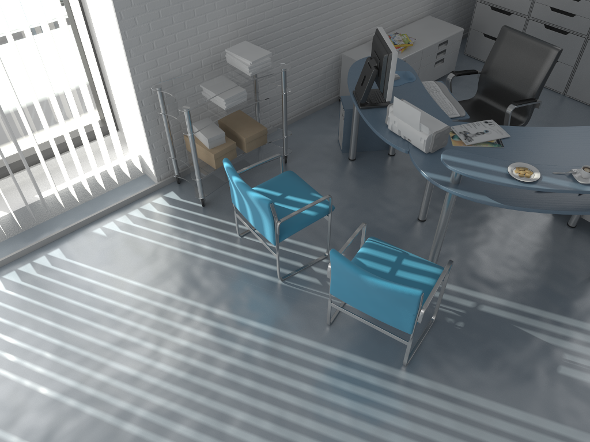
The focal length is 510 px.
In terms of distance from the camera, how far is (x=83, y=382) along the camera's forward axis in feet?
9.13

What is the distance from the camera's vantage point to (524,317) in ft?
10.1

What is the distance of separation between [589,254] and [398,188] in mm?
1370

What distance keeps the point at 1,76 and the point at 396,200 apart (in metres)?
2.84

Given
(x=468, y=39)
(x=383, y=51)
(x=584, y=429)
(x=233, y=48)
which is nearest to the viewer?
(x=584, y=429)

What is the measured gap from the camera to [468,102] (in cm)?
404

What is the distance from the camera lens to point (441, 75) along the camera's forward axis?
5.04 meters

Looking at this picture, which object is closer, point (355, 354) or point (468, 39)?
point (355, 354)

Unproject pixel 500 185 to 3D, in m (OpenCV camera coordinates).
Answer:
(1.12, -0.19, 2.78)

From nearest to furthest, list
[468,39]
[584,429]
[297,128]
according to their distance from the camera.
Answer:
1. [584,429]
2. [297,128]
3. [468,39]

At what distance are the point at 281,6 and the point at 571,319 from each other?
9.59 feet

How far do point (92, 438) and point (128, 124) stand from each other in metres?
2.02

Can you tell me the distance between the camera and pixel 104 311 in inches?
123

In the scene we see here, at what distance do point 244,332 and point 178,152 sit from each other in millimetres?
1505

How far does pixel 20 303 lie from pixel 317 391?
6.27ft

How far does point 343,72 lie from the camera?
15.1 ft

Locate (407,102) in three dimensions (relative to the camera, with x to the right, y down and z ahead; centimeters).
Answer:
(68, -72, 312)

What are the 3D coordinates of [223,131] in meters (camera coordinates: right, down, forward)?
(-0.50, -0.63, 3.59)

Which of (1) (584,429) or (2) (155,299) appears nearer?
(1) (584,429)

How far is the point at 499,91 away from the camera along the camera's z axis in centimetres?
392

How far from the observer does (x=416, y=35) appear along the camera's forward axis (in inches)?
187

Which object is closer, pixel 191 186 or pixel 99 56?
pixel 99 56

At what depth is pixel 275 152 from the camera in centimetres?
407
